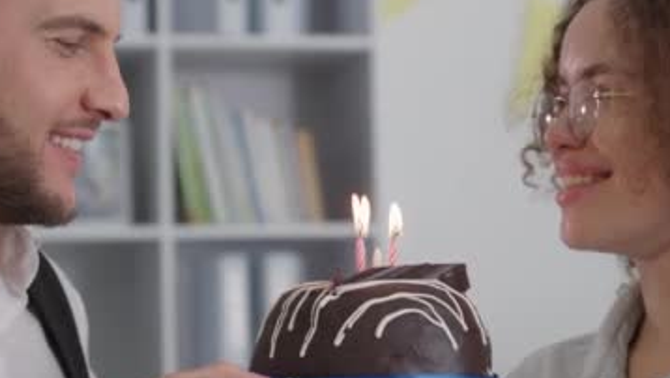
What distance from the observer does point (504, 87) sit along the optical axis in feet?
13.4

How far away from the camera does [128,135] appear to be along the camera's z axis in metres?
3.39

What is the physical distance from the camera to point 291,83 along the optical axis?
12.4ft

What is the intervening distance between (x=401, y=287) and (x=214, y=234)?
6.11 feet

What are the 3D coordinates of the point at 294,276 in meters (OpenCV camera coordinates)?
(-0.10, 0.21, 3.44)

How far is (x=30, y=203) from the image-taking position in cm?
163

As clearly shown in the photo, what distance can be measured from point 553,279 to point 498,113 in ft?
1.67

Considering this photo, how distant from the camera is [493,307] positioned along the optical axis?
13.4 feet

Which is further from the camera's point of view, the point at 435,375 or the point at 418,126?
the point at 418,126

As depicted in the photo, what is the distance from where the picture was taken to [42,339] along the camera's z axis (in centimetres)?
177

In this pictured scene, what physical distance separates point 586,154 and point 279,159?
175cm

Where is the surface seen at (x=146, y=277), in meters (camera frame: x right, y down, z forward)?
(-0.45, 0.21, 3.44)

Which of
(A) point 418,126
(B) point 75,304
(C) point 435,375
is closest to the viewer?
(C) point 435,375

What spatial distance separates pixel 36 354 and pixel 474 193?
2.45 meters

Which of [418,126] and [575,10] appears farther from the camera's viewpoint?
[418,126]

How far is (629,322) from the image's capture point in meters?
1.84

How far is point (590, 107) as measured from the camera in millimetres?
1781

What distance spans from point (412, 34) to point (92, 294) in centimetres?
117

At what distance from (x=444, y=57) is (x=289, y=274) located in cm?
96

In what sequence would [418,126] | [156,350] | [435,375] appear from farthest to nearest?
[418,126] → [156,350] → [435,375]

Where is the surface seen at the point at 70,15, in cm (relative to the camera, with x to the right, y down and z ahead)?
(-31, -20, 166)

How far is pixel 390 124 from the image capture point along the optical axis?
4006mm
